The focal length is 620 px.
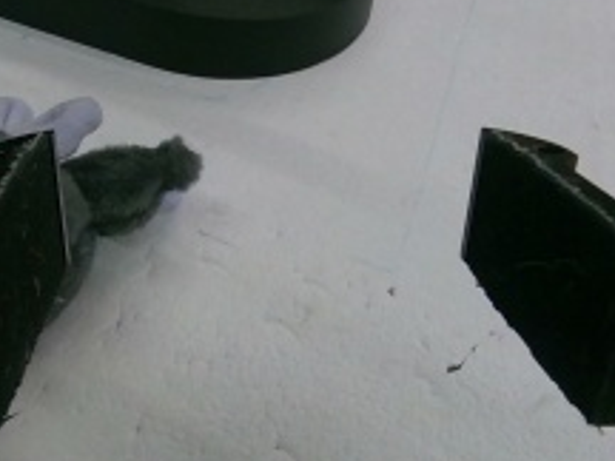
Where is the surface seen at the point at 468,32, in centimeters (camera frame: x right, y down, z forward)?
(7.8, -9.7, 31.3)

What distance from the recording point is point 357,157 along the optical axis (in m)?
0.245

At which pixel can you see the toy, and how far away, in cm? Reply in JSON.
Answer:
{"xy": [103, 169], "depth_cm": 16.8}

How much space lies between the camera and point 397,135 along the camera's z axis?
25.6 centimetres

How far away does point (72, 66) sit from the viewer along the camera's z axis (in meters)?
0.254

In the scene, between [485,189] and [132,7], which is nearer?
[485,189]

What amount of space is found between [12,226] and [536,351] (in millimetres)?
79

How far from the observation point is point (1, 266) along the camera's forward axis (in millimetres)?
79

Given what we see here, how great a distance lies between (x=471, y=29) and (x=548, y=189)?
244mm

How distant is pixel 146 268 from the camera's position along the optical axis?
19.7 centimetres

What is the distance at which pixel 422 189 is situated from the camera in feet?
0.784

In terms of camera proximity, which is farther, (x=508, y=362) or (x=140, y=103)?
(x=140, y=103)

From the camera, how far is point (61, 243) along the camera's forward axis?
0.343ft

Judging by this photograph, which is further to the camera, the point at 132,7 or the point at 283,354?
the point at 132,7

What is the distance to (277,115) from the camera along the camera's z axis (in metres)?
0.253

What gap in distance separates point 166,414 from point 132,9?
16.4cm

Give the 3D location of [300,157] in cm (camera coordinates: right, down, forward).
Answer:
(-0.3, -2.8, 24.0)

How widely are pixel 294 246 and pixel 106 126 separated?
9.0 centimetres
